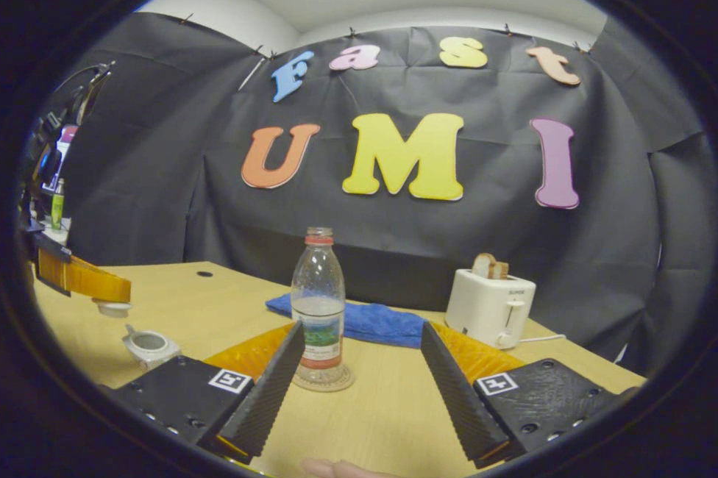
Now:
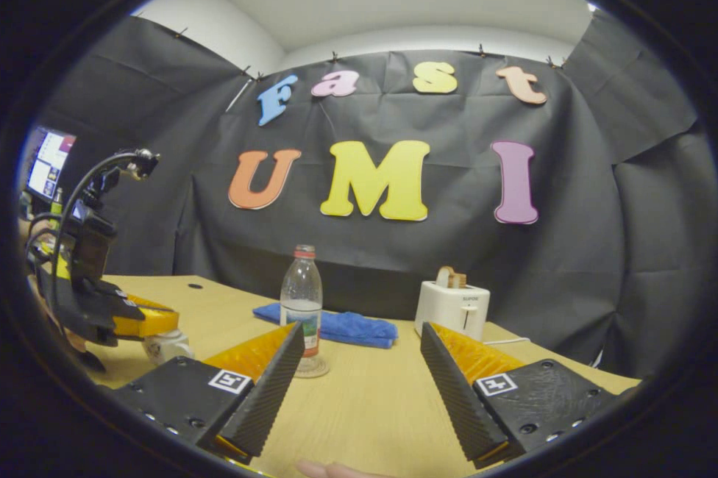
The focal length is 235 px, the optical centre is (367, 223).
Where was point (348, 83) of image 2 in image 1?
[369, 56]
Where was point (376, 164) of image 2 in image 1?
[404, 138]
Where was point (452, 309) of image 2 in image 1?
[495, 303]
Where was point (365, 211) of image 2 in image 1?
[393, 189]
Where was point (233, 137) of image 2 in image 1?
[246, 115]
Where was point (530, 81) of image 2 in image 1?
[562, 63]
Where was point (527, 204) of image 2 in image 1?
[568, 187]
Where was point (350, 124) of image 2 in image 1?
[374, 97]
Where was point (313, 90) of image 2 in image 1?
[331, 64]
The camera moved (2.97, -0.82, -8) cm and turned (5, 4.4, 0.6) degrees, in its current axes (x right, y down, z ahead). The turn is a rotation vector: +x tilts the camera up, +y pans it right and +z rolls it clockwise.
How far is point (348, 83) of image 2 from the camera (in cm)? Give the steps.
In image 1: (369, 56)
Lens distortion: too large to triangulate
Estimated depth ≈ 99.7 cm
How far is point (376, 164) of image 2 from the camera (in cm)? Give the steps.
In image 1: (404, 138)
Lens distortion: too large to triangulate
Estimated depth ≈ 81.0 cm
